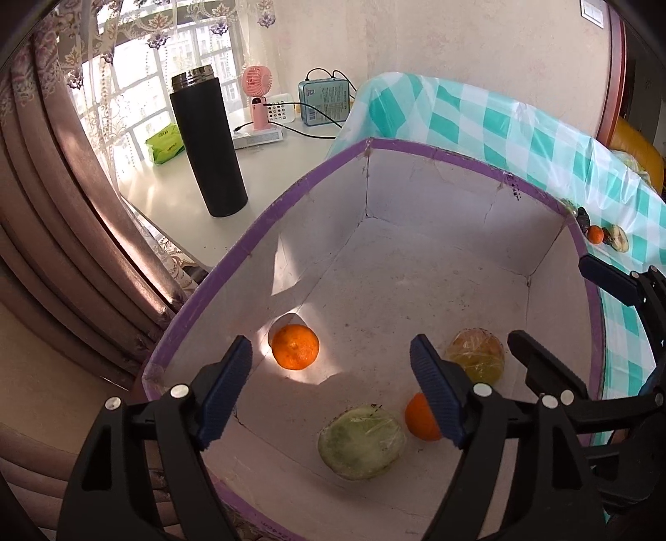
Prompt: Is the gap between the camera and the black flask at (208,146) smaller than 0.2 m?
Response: no

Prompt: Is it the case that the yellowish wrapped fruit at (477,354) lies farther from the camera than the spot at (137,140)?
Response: no

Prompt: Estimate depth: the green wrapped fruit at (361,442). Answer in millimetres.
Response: 156 mm

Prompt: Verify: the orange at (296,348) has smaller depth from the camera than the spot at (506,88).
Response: yes

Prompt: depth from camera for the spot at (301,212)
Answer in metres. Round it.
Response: 0.22 m

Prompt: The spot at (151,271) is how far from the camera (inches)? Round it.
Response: 21 in

